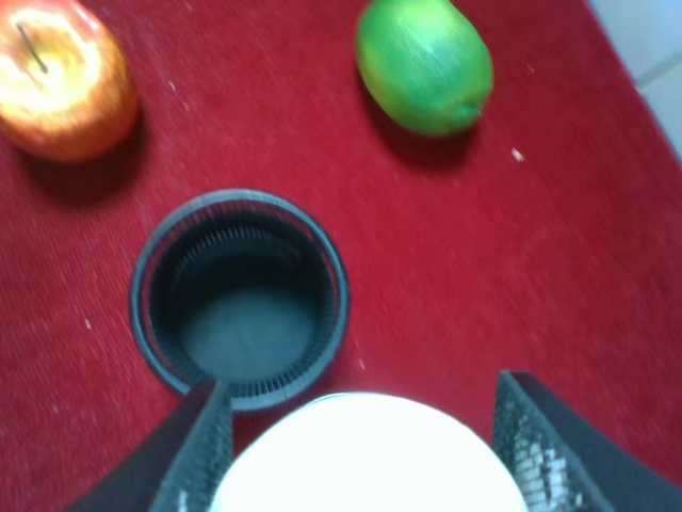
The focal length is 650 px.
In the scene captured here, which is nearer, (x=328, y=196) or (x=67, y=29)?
(x=67, y=29)

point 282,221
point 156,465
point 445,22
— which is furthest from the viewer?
point 445,22

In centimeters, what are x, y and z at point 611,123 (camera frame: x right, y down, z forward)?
(16.8, -8.4, 41.2)

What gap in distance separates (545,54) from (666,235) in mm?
135

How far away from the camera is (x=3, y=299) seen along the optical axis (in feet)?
1.138

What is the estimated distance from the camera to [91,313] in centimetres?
35.2

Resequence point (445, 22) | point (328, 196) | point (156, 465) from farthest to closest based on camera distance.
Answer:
point (328, 196)
point (445, 22)
point (156, 465)

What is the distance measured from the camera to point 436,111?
1.127ft

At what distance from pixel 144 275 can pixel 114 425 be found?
0.125 meters

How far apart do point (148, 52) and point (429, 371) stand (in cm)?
24.3

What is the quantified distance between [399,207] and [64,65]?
190 millimetres

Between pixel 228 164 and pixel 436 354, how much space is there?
0.531 ft

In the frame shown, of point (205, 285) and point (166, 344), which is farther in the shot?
point (205, 285)

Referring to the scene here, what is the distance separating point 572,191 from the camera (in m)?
0.402

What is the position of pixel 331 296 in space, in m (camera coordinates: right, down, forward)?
(-0.005, 0.018, 0.295)

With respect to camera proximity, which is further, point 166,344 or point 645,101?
point 645,101

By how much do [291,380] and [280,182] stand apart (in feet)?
0.440

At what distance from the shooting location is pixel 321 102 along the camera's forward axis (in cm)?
38.4

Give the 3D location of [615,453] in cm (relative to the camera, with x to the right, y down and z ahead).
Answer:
(3.5, 2.5, 8.4)

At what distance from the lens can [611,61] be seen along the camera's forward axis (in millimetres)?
416

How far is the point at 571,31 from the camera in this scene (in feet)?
1.360

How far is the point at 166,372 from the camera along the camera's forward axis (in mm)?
261

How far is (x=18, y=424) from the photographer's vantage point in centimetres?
34.1
